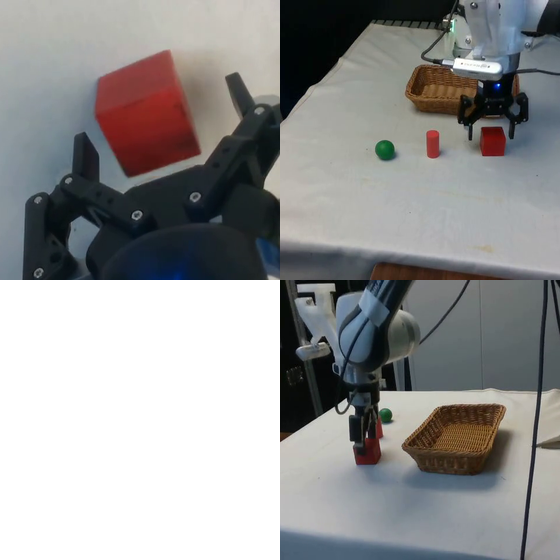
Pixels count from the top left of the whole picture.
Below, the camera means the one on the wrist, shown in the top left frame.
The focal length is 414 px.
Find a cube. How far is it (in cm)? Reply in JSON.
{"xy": [147, 113], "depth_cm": 22.7}
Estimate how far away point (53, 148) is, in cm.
30.5
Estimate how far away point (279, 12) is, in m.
0.241
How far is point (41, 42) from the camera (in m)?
0.260
